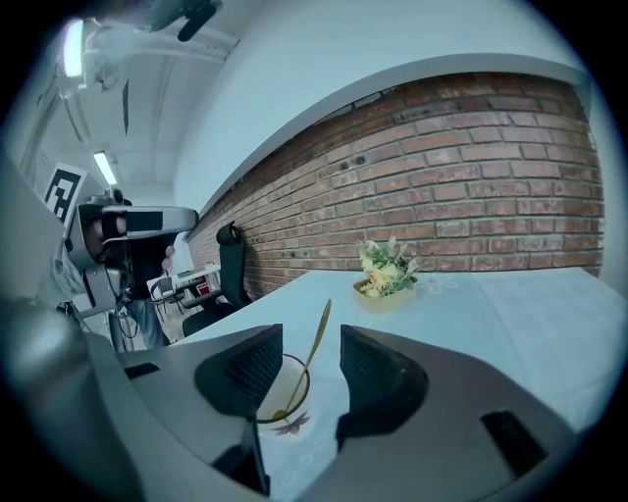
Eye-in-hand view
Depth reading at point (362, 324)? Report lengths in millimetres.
303

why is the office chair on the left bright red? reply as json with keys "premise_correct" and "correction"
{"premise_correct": false, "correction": "the chair on the left is black, not bright red"}

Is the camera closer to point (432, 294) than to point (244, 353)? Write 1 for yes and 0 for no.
0

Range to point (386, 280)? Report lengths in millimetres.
318

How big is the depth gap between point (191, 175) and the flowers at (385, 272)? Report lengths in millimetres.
1062

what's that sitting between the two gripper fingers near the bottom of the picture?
it's a light-coloured cup or bowl with a dark rim and a gold-coloured utensil in it.

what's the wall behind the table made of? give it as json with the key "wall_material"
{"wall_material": "brick"}

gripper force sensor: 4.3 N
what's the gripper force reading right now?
the gripper force sensor reads 4.3 N.

